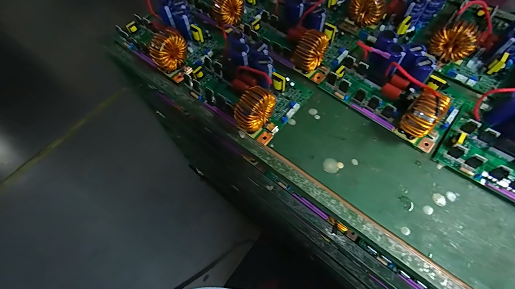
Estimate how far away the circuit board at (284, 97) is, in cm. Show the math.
Endpoints: (203, 63), (286, 124)
Physical size ≈ 17.2 cm
Size in the image = √((286 − 203)² + (124 − 63)²) = 103 px
Focal length ≈ 240 px
Distance = focal length × physical size / size in the image = 240 × 17.2 / 103 = 40.1 cm
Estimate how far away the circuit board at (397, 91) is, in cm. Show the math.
Endpoints: (327, 74), (436, 141)
Physical size ≈ 20.9 cm
Size in the image = √((436 − 327)² + (141 − 74)²) = 128 px
Distance = focal length × physical size / size in the image = 240 × 20.9 / 128 = 39.2 cm
